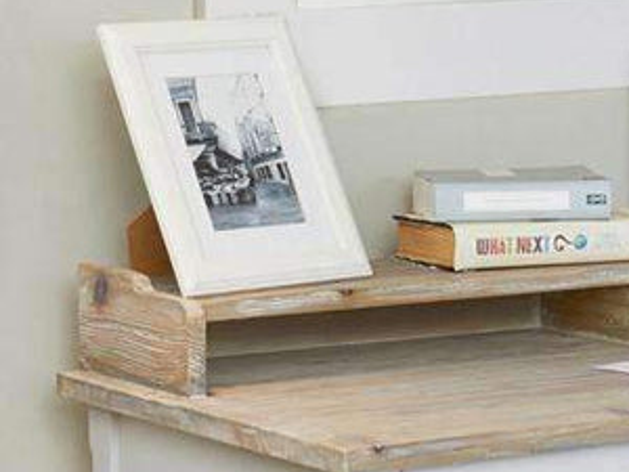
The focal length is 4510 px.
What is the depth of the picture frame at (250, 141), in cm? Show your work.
Opposite edges: (190, 21), (278, 288)
Real size ~ 25.4 cm
Size in the image = sqrt((278 - 190)**2 + (288 - 21)**2) = 281 px
Distance from the camera = focal length * real size / size in the image = 4510 * 25.4 / 281 = 407.7 cm
